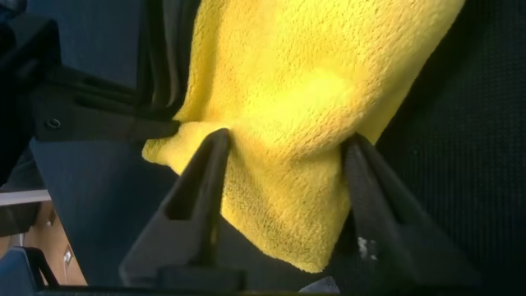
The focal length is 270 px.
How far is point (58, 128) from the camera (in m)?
0.144
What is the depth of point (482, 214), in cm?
10.2
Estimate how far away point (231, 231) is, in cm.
17.8
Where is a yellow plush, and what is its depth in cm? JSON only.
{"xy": [304, 107], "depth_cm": 12.2}
